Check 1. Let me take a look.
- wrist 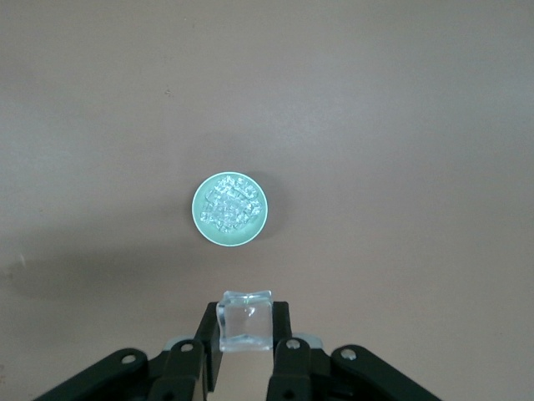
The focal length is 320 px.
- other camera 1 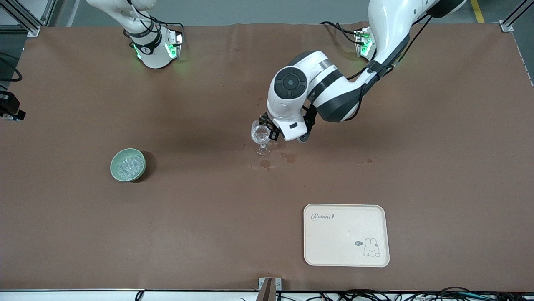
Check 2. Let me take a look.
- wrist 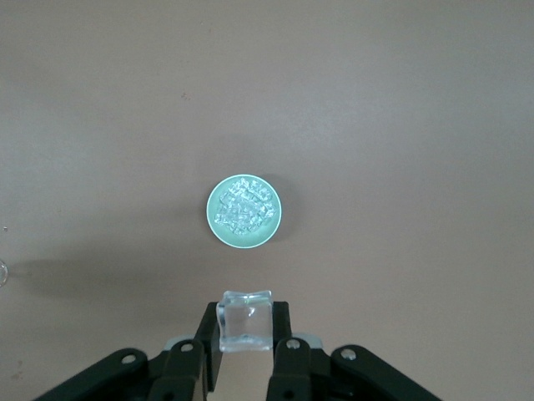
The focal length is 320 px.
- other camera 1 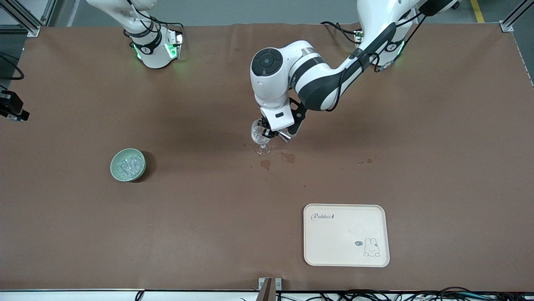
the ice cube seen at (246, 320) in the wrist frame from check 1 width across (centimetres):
2.4
